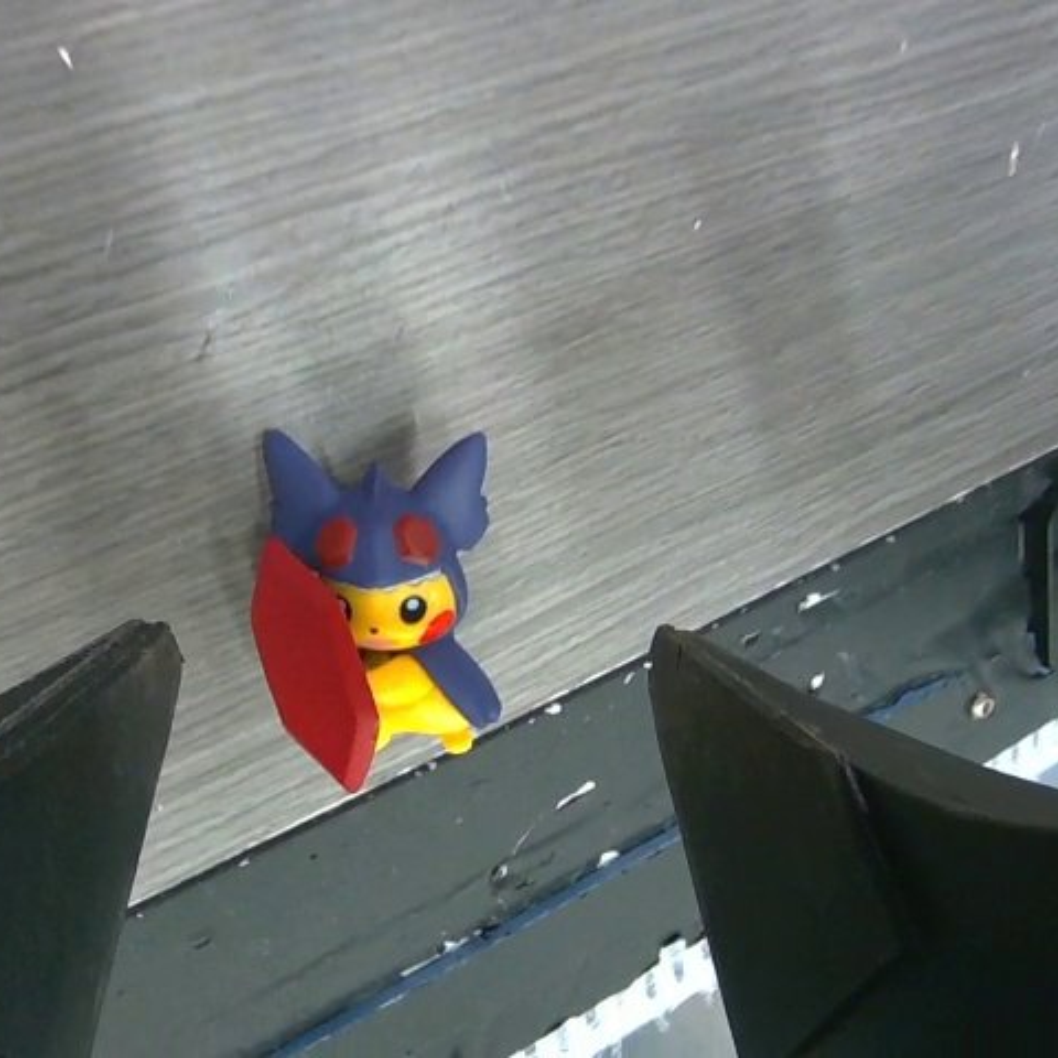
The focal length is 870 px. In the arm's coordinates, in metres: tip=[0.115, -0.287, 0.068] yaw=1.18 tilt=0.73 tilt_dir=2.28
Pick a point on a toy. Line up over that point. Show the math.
Toy: pixel (362, 583)
Spot straight below the gripper: (370, 604)
Offset right in the image ≈ -0.002 m
Offset up in the image ≈ 0.004 m
Image right, in the arm's axes = (cos(yaw), sin(yaw)) = (cos(1.18), sin(1.18)) = (0.381, 0.925)
Image up, in the arm's axes = (-sin(yaw), cos(yaw)) = (-0.925, 0.381)
Move = offset right × image right + offset up × image up = -0.002 × (0.381, 0.925) + 0.004 × (-0.925, 0.381) = (-0.004, 0.000) m
New position = tip + move = (0.115, -0.287) + (-0.004, 0.000) = (0.111, -0.287) m
Length of the move = √((-0.004)² + 0.000²) = 0.004 m
Lined up to begin with (within 0.02 m)? 0.004 < 0.02, so yes
